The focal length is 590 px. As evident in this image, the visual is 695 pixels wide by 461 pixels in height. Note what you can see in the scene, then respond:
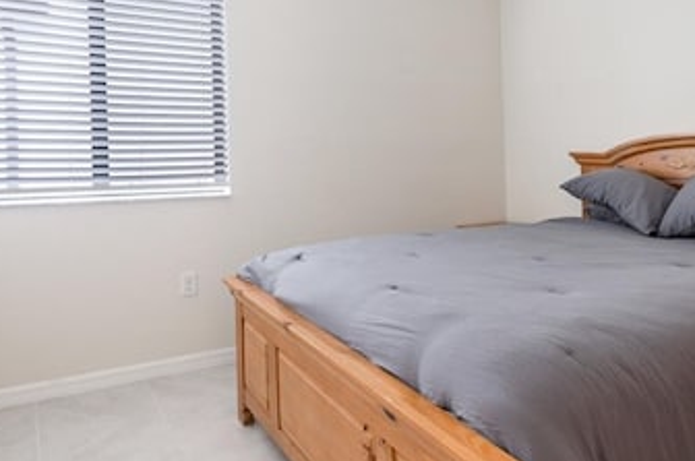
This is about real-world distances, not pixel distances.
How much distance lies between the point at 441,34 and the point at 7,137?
8.14 feet

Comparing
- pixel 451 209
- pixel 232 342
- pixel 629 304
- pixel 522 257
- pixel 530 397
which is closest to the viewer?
pixel 530 397

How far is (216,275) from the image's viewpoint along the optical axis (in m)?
3.15

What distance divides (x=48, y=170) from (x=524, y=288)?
2190 mm

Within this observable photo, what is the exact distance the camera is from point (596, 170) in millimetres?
3173

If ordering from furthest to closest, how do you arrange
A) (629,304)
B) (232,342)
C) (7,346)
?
(232,342) → (7,346) → (629,304)

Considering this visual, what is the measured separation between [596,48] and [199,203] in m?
2.37

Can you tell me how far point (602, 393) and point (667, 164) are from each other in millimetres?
2114

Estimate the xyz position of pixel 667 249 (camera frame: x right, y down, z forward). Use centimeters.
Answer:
(123, 7, 222)

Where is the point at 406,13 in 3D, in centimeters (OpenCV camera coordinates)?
(37, -136, 353)

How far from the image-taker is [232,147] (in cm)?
311

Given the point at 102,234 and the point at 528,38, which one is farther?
the point at 528,38

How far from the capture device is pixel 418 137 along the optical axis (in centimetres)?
367

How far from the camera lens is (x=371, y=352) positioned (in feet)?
5.11

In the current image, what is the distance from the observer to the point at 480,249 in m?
2.30

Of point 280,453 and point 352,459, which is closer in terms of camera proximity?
point 352,459

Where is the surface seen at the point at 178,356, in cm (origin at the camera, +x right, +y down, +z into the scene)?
(-83, 61, 310)

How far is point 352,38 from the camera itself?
3.37m

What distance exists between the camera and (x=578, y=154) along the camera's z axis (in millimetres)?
3319

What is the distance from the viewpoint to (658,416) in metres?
1.22

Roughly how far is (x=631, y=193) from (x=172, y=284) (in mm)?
2252

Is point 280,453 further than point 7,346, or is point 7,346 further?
point 7,346

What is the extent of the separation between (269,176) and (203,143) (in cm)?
39
